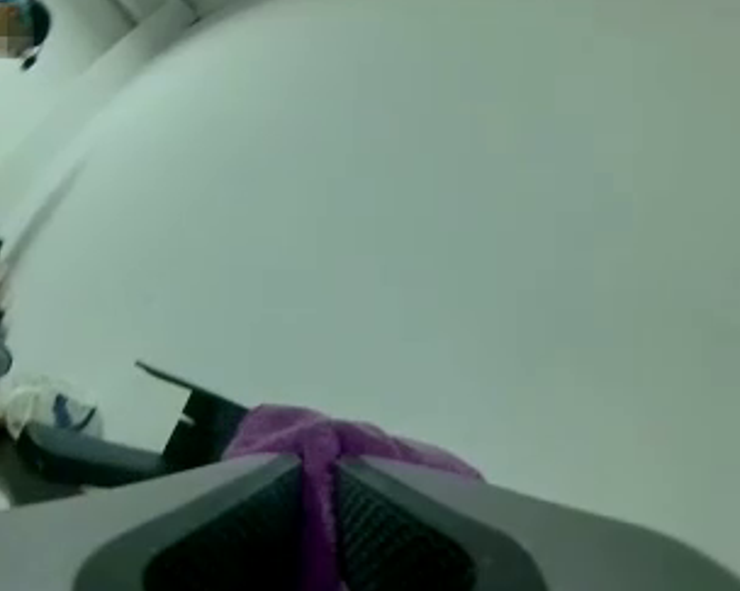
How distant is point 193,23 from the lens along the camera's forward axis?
6.177ft

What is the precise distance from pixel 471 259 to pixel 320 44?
0.688 metres

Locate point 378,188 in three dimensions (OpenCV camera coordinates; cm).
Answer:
(1.1, -11.8, 39.5)

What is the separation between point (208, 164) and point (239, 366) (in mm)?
431

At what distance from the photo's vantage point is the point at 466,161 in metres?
0.369

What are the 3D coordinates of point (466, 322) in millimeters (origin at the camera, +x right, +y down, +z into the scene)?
(74, 21, 283)

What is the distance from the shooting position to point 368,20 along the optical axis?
690 millimetres

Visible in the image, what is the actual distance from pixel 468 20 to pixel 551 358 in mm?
593

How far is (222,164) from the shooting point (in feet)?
1.865

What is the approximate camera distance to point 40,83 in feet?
4.733

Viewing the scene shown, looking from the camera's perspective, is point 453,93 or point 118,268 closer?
point 453,93

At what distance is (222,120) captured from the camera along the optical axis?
2.220 feet

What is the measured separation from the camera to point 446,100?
1.429 feet

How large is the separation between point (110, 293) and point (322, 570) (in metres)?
0.566

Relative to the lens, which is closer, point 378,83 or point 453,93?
point 453,93

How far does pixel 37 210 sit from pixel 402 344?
1500 millimetres

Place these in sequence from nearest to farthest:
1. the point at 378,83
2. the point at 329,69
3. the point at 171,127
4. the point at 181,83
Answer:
the point at 378,83 < the point at 329,69 < the point at 171,127 < the point at 181,83

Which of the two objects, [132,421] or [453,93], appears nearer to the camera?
[132,421]

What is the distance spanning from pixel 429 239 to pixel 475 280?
0.207 feet

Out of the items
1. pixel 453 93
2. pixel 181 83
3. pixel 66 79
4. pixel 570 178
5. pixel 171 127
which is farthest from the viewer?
pixel 66 79

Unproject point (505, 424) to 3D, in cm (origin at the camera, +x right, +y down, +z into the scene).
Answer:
(9.0, 8.6, 23.6)

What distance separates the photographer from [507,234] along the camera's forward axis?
309 millimetres

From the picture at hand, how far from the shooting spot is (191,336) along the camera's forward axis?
0.383 metres
